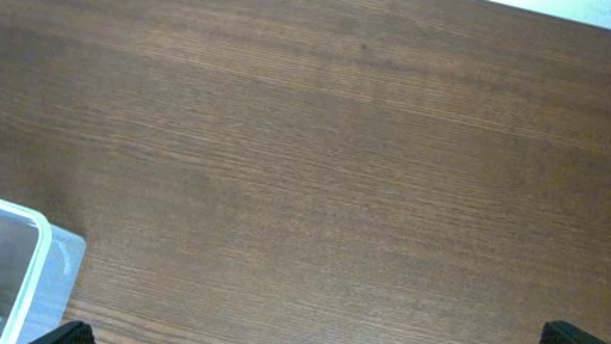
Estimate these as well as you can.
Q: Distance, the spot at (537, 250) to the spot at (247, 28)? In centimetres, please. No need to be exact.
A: 37 cm
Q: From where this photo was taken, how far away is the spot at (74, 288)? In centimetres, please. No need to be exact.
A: 40 cm
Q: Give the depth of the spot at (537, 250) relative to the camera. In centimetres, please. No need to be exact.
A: 44 cm
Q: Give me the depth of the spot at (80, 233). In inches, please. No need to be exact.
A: 16 in
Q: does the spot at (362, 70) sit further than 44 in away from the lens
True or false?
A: false
